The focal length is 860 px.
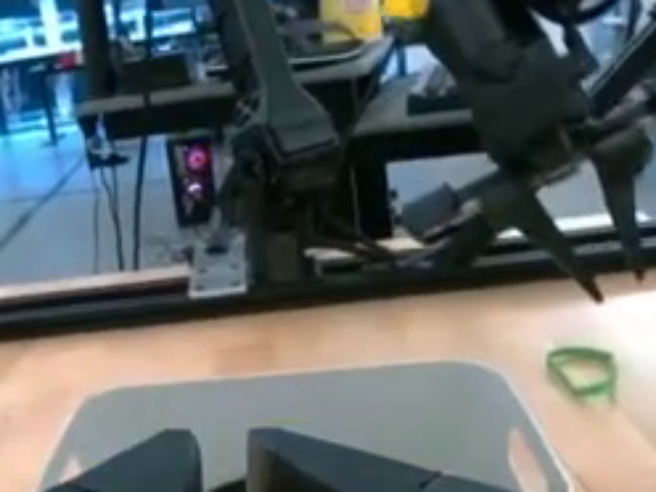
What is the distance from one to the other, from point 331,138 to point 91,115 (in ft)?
2.234

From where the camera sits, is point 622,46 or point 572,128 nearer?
point 572,128

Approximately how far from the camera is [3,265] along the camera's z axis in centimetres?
337.7

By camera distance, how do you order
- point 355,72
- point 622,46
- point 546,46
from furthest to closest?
1. point 355,72
2. point 622,46
3. point 546,46

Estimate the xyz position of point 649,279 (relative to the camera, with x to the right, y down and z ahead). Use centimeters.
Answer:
(24.4, 2.8, 74.1)

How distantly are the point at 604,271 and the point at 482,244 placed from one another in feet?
0.316

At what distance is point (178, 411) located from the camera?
40.8 cm

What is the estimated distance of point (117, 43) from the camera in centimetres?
133.2

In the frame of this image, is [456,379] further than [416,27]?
No

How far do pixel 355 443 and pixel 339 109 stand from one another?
86.4cm

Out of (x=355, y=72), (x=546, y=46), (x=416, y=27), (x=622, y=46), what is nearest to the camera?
(x=546, y=46)

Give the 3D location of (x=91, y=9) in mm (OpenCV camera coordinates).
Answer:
(-364, -366, 1301)

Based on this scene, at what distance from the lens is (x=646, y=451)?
0.481 m

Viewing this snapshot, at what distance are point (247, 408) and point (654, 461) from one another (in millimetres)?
212

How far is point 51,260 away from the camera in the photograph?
338.6 cm

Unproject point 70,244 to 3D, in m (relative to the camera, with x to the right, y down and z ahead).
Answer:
(-1.111, -0.011, 3.582)

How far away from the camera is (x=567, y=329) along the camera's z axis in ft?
2.130

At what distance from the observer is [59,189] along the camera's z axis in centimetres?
414.6

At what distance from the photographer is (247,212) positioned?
736 millimetres

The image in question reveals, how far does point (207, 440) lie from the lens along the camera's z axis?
0.412 meters

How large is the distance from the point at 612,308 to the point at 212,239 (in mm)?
367

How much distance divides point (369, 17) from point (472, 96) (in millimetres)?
1023

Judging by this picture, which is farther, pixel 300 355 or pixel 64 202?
pixel 64 202
